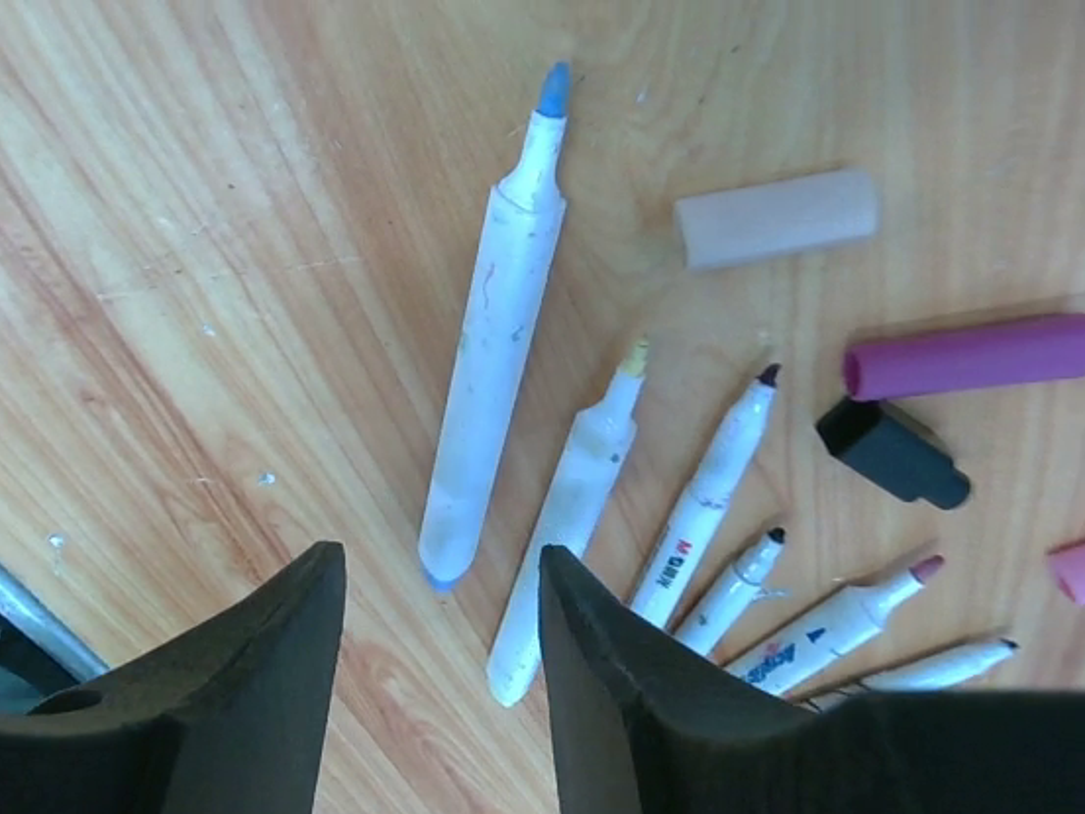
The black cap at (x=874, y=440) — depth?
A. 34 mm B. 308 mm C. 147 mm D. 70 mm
C. 147 mm
